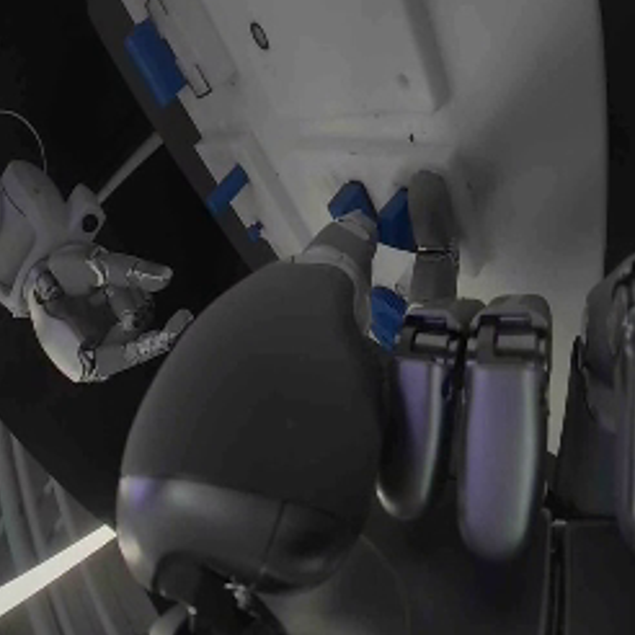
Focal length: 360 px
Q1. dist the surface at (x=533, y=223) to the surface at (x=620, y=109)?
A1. ~0.047 metres.

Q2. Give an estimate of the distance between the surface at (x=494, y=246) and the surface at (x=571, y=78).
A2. ~0.073 metres.

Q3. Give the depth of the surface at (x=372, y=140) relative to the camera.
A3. ~0.146 metres.

